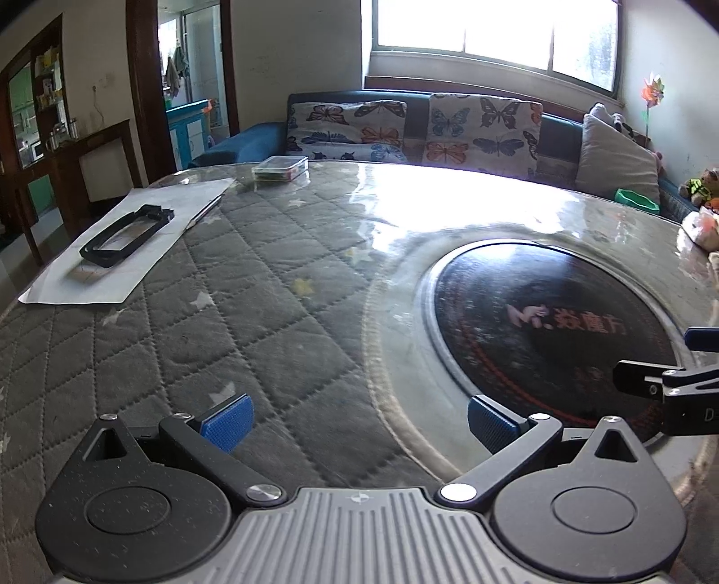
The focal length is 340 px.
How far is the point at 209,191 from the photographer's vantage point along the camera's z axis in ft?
1.338

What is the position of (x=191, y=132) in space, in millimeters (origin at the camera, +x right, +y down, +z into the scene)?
(-1679, -1796, 2586)

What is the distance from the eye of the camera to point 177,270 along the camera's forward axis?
0.869ft

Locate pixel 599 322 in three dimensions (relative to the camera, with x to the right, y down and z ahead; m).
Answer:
(0.192, 0.005, 0.222)

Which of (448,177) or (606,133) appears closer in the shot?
(448,177)

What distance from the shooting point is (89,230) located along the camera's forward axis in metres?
0.351

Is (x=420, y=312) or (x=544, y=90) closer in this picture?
(x=420, y=312)

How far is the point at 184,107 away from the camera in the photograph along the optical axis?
2.334 meters

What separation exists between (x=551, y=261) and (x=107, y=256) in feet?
1.490

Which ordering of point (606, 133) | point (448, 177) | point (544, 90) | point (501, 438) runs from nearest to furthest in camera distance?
point (501, 438)
point (448, 177)
point (606, 133)
point (544, 90)

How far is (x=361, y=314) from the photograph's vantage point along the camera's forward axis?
0.729 feet

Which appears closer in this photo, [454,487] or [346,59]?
[454,487]

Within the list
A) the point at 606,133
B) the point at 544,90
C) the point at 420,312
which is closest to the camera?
the point at 420,312

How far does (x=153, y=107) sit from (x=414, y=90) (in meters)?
1.861

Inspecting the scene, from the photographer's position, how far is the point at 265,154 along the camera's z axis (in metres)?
1.339

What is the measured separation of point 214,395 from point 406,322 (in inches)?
5.08

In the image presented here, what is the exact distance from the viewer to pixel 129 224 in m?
0.333

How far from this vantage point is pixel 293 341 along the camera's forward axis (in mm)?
203

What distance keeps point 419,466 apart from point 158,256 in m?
0.295

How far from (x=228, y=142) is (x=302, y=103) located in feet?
1.861

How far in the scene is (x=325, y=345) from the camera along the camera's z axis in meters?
0.201

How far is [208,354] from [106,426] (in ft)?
0.397

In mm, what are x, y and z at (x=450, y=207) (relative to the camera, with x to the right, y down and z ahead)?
(100, -125, 361)
